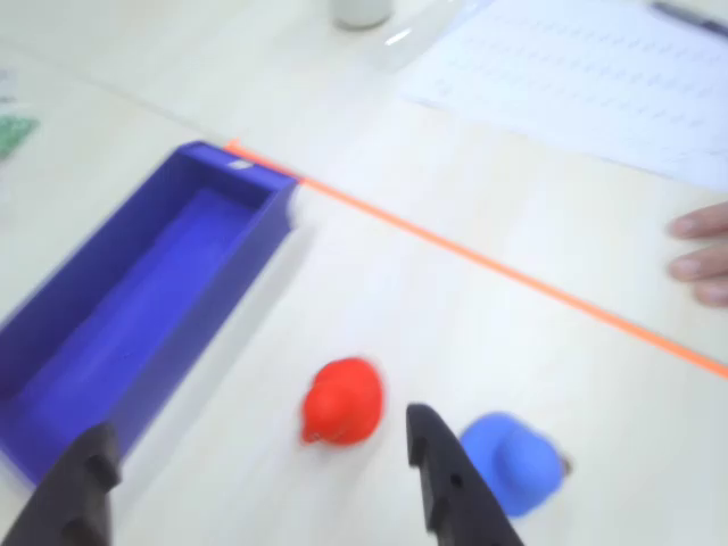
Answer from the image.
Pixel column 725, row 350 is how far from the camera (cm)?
23.4 centimeters
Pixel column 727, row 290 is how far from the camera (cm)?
24.0 centimeters
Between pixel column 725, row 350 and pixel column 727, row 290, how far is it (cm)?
3.8 centimeters
